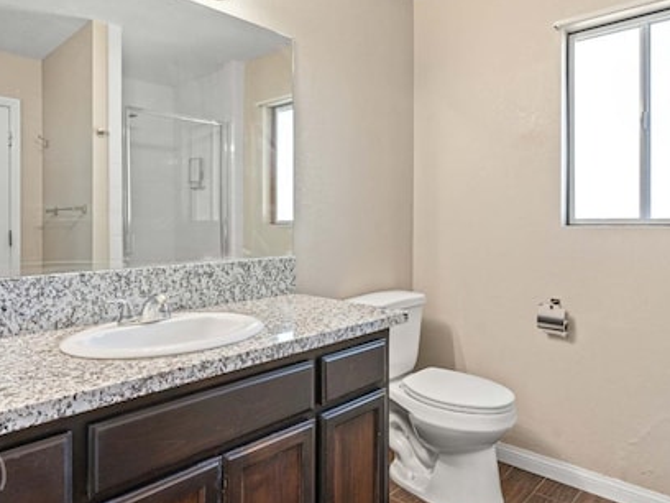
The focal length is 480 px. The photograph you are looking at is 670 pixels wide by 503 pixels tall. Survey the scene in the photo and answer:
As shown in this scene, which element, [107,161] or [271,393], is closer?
[271,393]

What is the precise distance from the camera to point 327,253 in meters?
2.23

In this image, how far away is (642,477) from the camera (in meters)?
1.97

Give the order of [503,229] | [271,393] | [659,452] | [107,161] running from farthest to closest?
[503,229], [659,452], [107,161], [271,393]

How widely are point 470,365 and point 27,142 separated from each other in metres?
2.11

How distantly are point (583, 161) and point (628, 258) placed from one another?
484 millimetres

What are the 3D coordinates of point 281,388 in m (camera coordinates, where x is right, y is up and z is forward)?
(-0.14, -0.35, 1.30)

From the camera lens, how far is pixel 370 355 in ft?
5.15

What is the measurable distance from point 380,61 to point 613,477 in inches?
85.8

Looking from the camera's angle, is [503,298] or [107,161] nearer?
[107,161]

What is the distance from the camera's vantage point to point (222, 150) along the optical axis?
185cm

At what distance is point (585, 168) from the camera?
7.00ft

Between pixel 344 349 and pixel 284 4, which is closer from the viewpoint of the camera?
pixel 344 349

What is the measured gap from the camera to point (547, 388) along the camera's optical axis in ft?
7.30

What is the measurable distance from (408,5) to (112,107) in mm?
1743

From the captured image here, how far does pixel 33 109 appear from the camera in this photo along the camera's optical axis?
1.38m

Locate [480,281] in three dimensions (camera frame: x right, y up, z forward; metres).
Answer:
(0.74, -0.15, 2.42)

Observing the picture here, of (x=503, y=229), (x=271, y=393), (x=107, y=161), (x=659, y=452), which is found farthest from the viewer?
(x=503, y=229)

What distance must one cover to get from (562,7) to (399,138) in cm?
98

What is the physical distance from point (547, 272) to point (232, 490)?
162 cm

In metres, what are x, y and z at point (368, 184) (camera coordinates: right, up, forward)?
(0.17, 0.34, 2.40)

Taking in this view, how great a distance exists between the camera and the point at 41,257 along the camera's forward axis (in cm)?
142

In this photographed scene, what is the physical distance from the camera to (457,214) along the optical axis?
97.8 inches
